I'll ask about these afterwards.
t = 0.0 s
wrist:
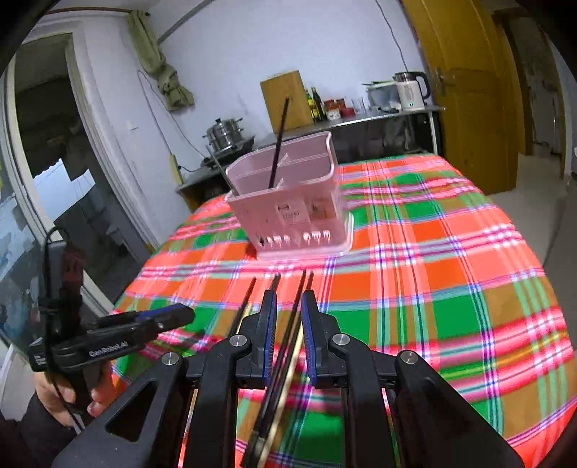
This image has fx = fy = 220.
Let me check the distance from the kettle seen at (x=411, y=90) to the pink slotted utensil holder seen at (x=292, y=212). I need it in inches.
47.8 inches.
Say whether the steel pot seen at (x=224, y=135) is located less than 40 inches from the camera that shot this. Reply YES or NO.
NO.
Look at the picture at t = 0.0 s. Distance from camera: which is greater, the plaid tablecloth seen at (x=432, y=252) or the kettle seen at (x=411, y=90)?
The kettle.
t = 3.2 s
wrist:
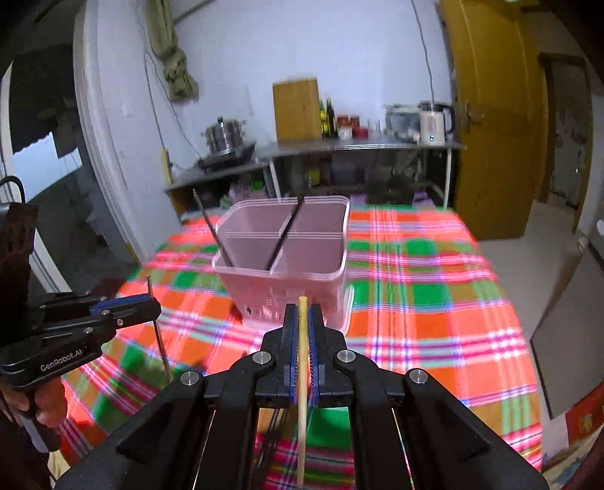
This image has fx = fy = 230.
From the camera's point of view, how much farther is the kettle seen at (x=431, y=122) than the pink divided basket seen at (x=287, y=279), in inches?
27.6 inches.
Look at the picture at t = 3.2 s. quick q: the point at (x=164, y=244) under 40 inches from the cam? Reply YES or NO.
YES.
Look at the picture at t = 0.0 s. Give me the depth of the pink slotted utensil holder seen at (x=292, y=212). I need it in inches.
10.6 inches.
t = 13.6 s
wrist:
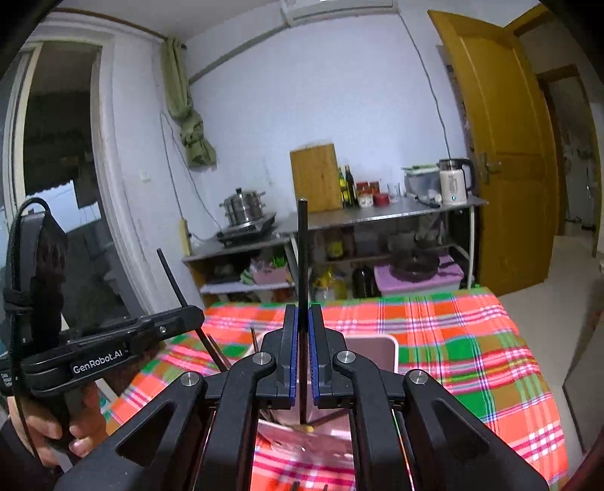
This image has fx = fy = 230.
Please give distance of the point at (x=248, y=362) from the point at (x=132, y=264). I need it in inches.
54.2 inches.
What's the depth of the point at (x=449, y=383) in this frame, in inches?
9.4 inches.
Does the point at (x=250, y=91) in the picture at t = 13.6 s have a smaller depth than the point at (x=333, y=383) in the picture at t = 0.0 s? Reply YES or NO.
NO.
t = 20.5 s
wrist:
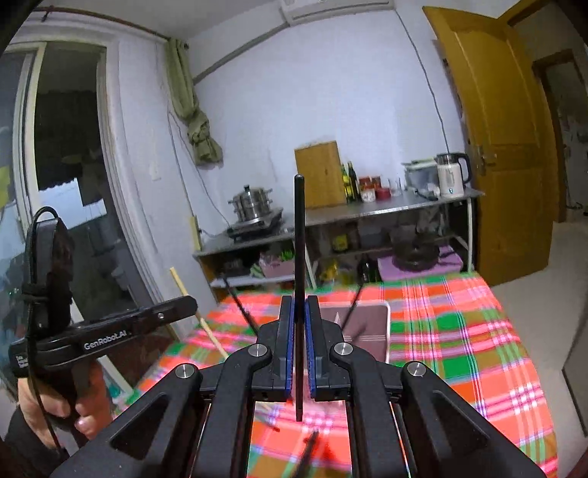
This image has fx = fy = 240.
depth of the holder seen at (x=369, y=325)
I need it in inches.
11.6 inches.
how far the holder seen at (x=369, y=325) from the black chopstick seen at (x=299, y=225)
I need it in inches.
9.9 inches.
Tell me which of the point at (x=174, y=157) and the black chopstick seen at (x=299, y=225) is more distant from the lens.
The point at (x=174, y=157).
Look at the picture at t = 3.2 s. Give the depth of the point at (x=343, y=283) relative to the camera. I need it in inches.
8.9 inches.
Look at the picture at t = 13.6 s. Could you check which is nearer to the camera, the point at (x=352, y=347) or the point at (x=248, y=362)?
The point at (x=248, y=362).
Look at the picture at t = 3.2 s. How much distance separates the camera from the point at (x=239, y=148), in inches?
49.6 inches.
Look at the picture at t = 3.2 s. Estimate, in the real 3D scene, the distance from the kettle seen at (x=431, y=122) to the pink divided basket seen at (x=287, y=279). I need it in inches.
47.6 inches.
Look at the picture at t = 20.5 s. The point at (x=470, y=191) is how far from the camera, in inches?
41.4 inches.
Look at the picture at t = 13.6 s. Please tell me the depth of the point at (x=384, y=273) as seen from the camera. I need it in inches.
53.6 inches.
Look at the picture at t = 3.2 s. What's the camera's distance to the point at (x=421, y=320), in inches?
10.2 inches.
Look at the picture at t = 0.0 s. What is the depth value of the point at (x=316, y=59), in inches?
46.8 inches.
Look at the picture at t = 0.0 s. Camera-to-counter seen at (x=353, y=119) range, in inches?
44.3 inches.
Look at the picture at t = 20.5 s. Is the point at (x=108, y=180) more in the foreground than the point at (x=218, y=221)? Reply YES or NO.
YES.
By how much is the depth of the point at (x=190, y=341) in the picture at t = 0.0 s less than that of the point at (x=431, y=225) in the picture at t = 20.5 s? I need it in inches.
45.6 inches.
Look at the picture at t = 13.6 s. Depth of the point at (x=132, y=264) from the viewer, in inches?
42.4 inches.
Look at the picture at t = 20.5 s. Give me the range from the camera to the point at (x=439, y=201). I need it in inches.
41.6 inches.
